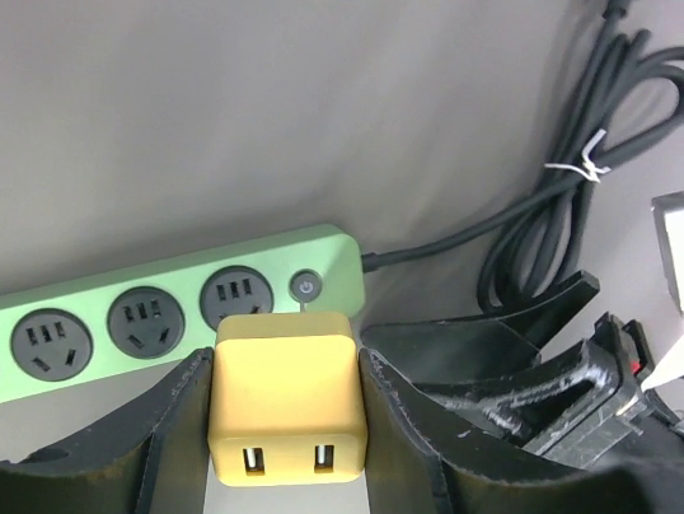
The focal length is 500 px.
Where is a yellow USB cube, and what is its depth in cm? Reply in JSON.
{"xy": [284, 397], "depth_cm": 13.0}
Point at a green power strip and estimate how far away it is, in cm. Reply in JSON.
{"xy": [113, 323], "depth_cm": 23.8}
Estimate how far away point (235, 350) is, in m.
0.141
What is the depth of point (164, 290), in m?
0.241
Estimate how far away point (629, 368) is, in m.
0.171
